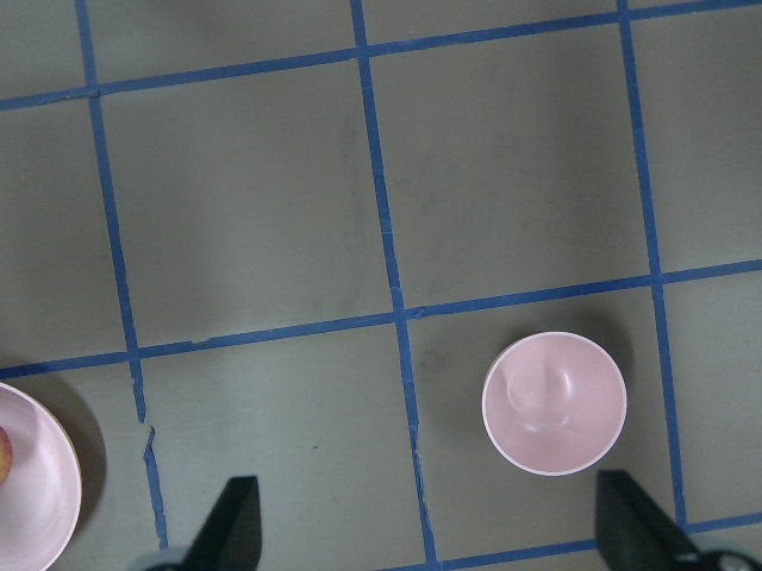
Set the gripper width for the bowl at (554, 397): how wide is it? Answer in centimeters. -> roughly 11.6 cm
